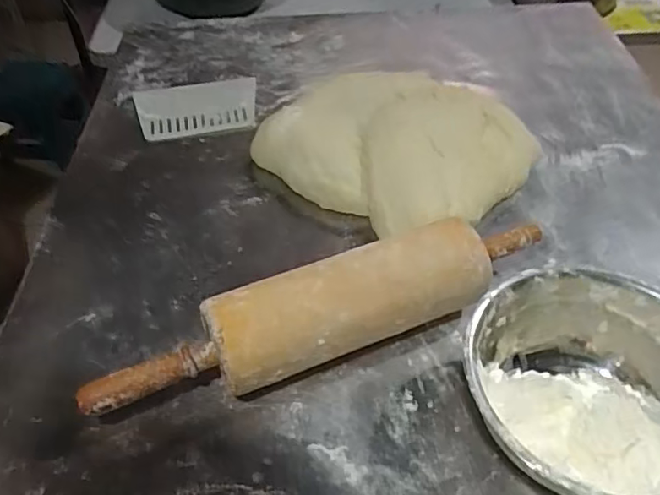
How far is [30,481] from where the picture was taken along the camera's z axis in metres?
0.399

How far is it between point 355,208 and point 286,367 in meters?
0.226

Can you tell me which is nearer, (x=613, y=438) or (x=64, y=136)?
(x=613, y=438)

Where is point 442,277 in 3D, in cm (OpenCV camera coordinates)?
(9.2, 2.5, 46.3)

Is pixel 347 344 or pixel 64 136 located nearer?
pixel 347 344

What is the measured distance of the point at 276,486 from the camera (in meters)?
0.416

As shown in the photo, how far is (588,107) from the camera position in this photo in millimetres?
690

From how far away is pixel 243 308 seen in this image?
1.383 ft

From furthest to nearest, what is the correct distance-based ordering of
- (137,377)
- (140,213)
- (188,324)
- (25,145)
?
1. (25,145)
2. (140,213)
3. (188,324)
4. (137,377)

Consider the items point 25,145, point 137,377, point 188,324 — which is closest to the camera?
point 137,377

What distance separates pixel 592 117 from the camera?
684mm

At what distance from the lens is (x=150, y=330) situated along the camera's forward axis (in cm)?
49.6

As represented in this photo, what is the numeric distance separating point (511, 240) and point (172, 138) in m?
0.391

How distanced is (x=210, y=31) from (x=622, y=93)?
52.9 centimetres

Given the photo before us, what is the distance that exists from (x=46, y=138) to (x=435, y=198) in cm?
117.0

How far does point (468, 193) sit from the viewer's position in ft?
1.936

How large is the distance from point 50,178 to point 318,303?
1245 mm

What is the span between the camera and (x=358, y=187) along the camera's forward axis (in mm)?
589

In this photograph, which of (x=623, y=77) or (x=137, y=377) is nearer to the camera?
(x=137, y=377)

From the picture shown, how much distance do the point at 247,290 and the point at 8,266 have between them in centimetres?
102.1

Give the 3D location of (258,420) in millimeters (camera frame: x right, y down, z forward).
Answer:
(-59, 143, 451)

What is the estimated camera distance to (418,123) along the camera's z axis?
604 millimetres

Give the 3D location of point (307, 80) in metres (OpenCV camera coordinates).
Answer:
(-0.030, -0.211, 0.720)
